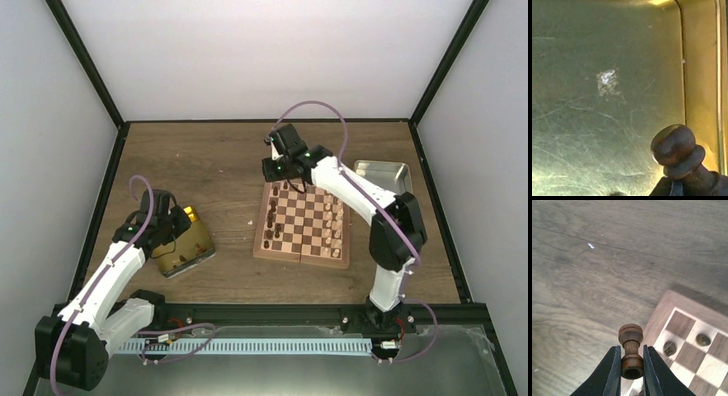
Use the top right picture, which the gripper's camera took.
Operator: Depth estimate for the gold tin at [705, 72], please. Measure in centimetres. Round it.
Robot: 17 centimetres
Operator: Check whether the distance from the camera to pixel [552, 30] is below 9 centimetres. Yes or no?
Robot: no
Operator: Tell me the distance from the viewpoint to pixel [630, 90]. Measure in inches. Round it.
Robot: 8 inches
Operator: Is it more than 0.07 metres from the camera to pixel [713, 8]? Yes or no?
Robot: yes
